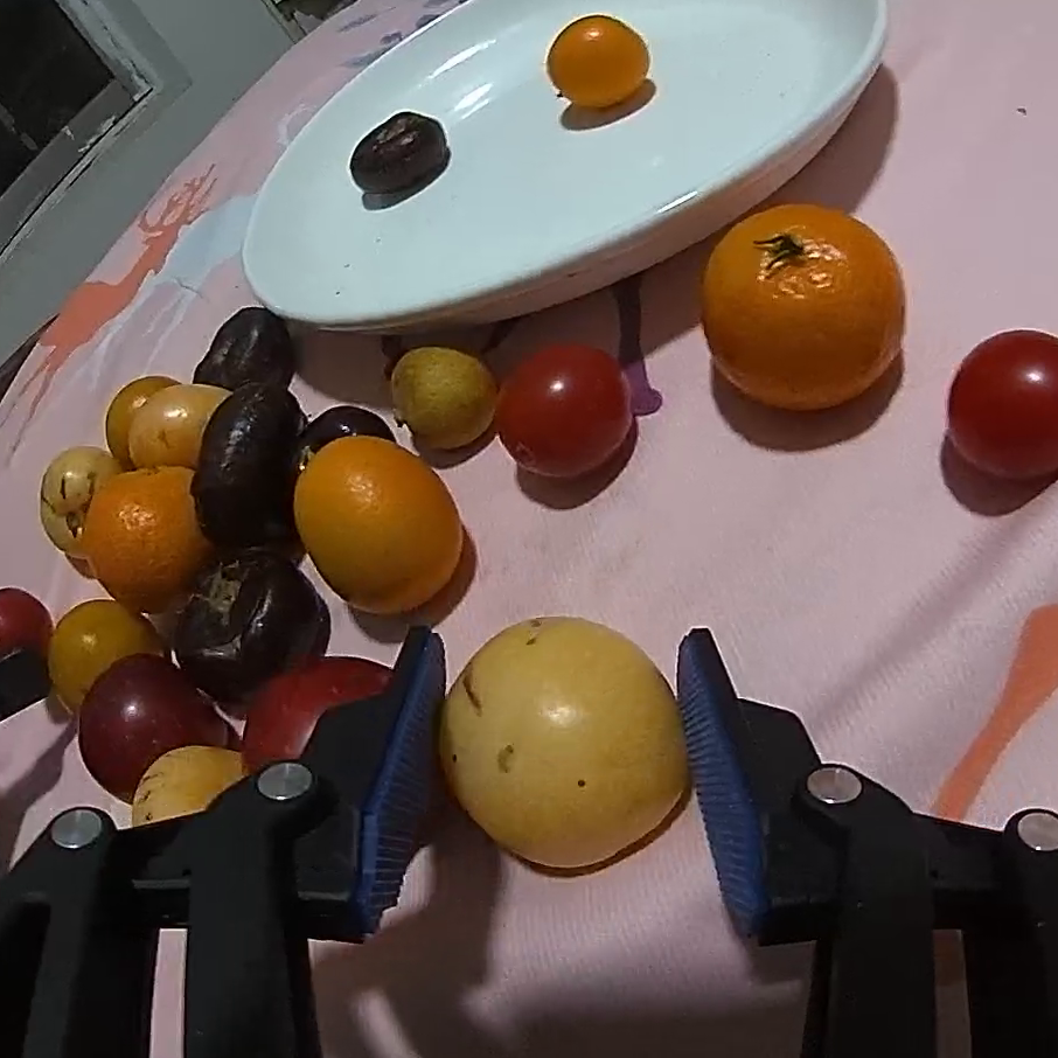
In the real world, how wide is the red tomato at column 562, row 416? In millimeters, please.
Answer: Something like 30 millimeters.
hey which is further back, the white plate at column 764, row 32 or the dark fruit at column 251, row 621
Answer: I think the white plate.
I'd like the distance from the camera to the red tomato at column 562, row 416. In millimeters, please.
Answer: 152 millimeters.
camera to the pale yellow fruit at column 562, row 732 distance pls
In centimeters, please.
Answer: Approximately 10.4 centimeters.
